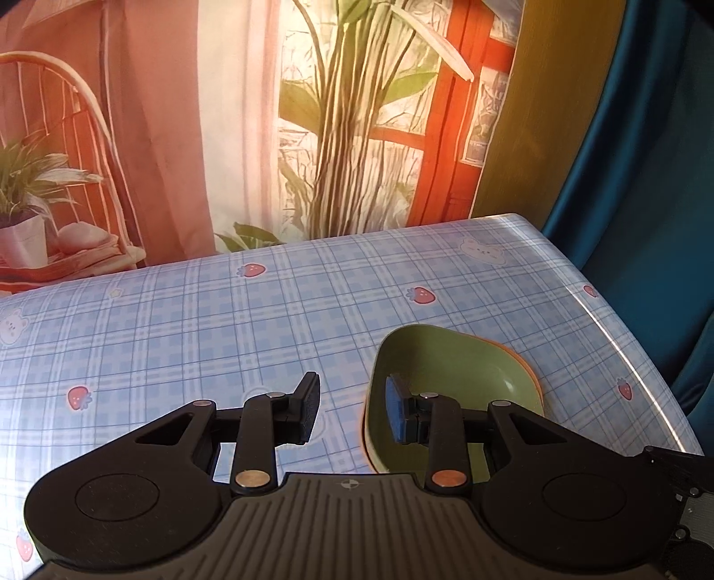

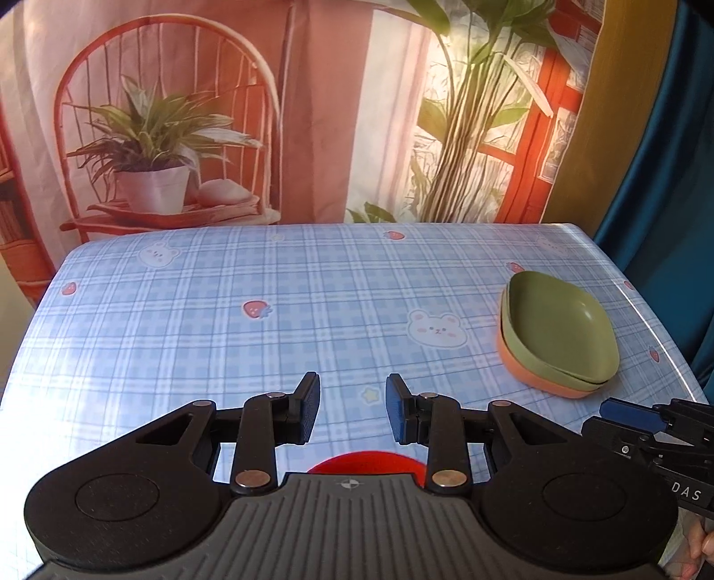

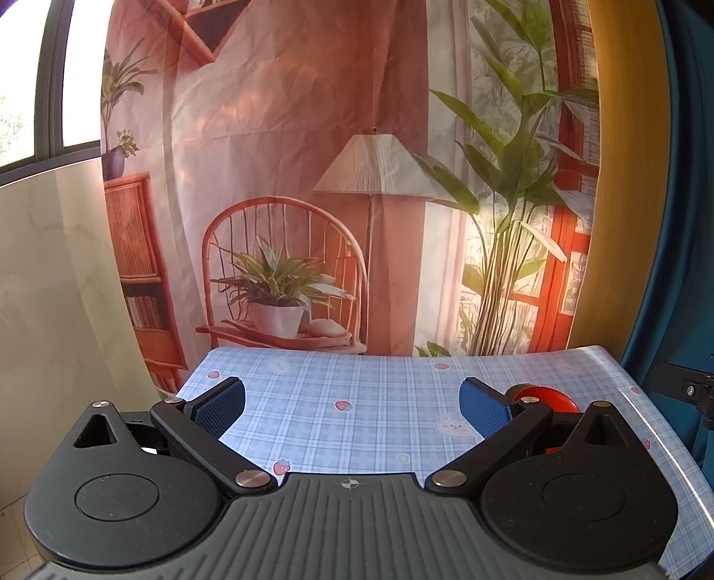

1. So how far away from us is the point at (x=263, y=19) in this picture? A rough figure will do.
approximately 51 cm
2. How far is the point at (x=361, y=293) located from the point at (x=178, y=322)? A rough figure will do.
approximately 54 cm
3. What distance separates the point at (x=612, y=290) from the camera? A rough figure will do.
approximately 69 cm
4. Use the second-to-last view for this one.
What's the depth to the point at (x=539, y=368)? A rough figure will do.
approximately 26 cm
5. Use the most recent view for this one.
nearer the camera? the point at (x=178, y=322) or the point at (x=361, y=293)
the point at (x=361, y=293)
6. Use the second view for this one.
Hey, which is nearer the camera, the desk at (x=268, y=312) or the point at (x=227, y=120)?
the desk at (x=268, y=312)
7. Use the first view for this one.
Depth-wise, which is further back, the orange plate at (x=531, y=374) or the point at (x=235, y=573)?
the orange plate at (x=531, y=374)
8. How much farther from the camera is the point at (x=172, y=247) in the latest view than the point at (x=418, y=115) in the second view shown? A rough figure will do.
33 cm
